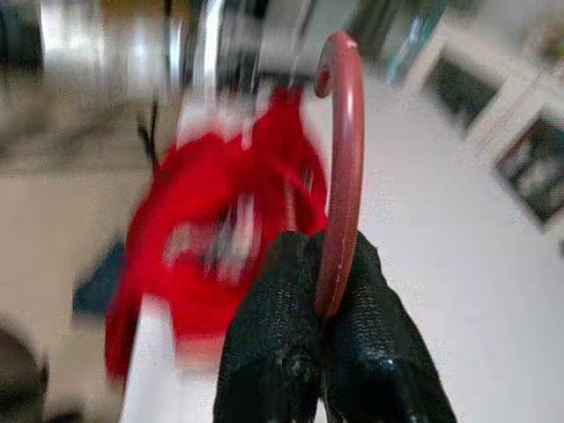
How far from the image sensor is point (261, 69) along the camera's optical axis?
285 mm

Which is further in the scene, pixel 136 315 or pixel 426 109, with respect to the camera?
pixel 426 109

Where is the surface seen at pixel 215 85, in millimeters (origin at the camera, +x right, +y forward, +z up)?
(-55, 282, 97)

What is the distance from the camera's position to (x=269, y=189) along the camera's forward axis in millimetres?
373

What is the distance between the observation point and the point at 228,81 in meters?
0.285

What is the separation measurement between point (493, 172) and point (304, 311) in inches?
36.59

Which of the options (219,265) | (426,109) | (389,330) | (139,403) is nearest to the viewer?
(389,330)

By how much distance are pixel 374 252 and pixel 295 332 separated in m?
0.030

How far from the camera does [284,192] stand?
1.200 ft

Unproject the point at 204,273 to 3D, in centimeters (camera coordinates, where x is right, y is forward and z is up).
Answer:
(-7.9, 35.2, -6.7)

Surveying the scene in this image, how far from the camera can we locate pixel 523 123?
40.94 inches

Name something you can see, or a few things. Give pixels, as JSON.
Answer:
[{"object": "red hanger", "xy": [341, 159]}]

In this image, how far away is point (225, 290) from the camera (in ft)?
1.135

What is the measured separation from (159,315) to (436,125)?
2.696ft

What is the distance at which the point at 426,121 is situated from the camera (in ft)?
2.915

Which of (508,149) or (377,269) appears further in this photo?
(508,149)

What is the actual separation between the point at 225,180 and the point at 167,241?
0.086m

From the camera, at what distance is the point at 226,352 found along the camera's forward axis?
6.2cm
